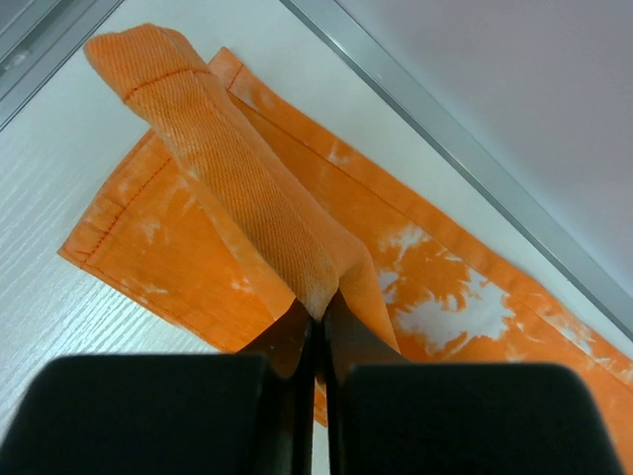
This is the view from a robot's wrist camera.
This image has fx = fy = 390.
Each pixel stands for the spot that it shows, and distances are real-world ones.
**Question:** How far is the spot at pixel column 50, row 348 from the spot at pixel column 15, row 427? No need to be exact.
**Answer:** Straight line: 0.22 m.

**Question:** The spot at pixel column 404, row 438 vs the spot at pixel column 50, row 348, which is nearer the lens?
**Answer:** Looks like the spot at pixel column 404, row 438.

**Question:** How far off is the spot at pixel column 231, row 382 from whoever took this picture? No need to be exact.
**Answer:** Around 0.03 m.

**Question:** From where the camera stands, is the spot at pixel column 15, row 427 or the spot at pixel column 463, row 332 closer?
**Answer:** The spot at pixel column 15, row 427, by the look of it.

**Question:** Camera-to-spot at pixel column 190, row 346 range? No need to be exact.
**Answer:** Somewhere near 0.22 m.

